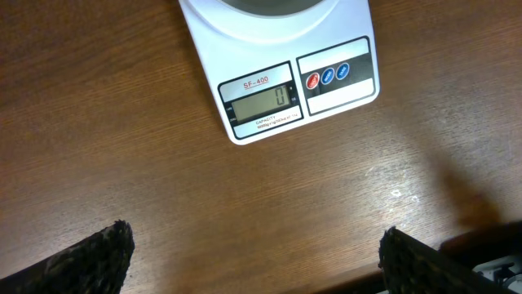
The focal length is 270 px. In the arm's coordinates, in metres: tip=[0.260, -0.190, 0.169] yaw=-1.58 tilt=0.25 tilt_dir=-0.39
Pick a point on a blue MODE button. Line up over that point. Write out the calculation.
Blue MODE button: at (343, 69)
Where the gripper would land: (243, 144)
Gap right in the image ≈ 0.091 m
Gap up in the image ≈ 0.071 m
Image right, in the arm's axes = (cos(yaw), sin(yaw)) = (cos(-1.58), sin(-1.58)) = (-0.009, -1.000)
Image up, in the arm's axes = (-sin(yaw), cos(yaw)) = (1.000, -0.009)
Move = gap right × image right + gap up × image up = 0.091 × (-0.009, -1.000) + 0.071 × (1.000, -0.009) = (0.070, -0.092) m
Target = tip + move = (0.260, -0.190) + (0.070, -0.092) = (0.330, -0.282) m
Length of the move = √(0.070² + (-0.092)²) = 0.116 m
Already lined up (within 0.02 m)? 0.116 ≥ 0.02, so no
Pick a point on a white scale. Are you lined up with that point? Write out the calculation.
White scale: at (287, 50)
Where the gripper would land: (243, 144)
Gap right in the image ≈ 0.037 m
Gap up in the image ≈ 0.085 m
Image right, in the arm's axes = (cos(yaw), sin(yaw)) = (cos(-1.58), sin(-1.58)) = (-0.009, -1.000)
Image up, in the arm's axes = (-sin(yaw), cos(yaw)) = (1.000, -0.009)
Move = gap right × image right + gap up × image up = 0.037 × (-0.009, -1.000) + 0.085 × (1.000, -0.009) = (0.085, -0.038) m
Target = tip + move = (0.260, -0.190) + (0.085, -0.038) = (0.345, -0.228) m
Length of the move = √(0.085² + (-0.038)²) = 0.093 m
Lined up (within 0.02 m)? 0.093 ≥ 0.02, so no
